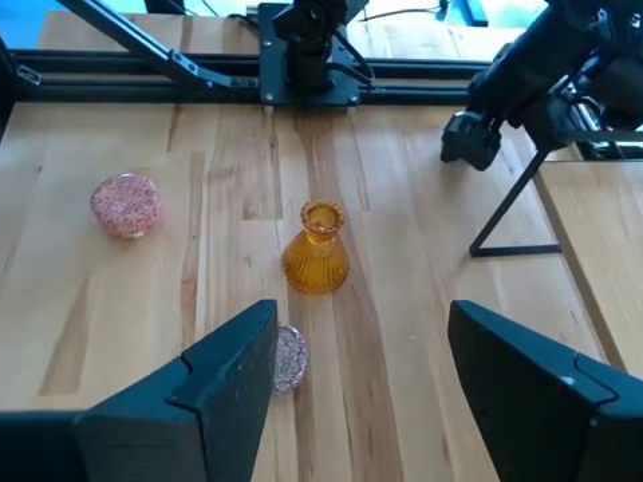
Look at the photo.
1. How far would I have to move to get from the point at (603, 23) to the point at (427, 308) in a straight line? (Unit: metres) A rough figure will do.
roughly 0.29 m
2. What's the distance to the point at (264, 245) from the camera position? (Unit: metres) A rough figure will do.
roughly 0.46 m
3. Determine whether the point at (248, 255) or the point at (603, 23) is closer to the camera.
the point at (603, 23)
4. Compare the point at (71, 320) with the point at (233, 181): which one is closer to the camera?
the point at (71, 320)
5. What is the distance between the camera and the point at (232, 150)? (Unit: metres) A rough figure will do.
roughly 0.52 m
6. Need depth of the point at (427, 308) from the camera. (Unit: metres) A rough figure will do.
roughly 0.44 m
